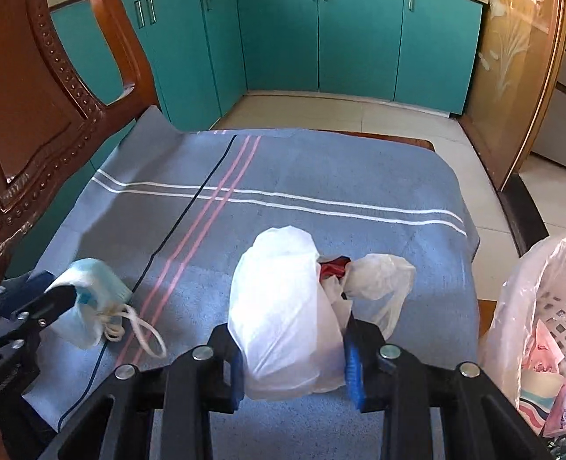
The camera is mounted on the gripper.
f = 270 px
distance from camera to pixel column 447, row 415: 55 mm
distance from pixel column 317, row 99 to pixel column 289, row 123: 320 mm
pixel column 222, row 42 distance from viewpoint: 1042 mm
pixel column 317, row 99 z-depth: 1389 mm
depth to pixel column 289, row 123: 1227 mm
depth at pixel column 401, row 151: 276 mm
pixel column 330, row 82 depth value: 1315 mm
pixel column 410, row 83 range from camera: 1187 mm
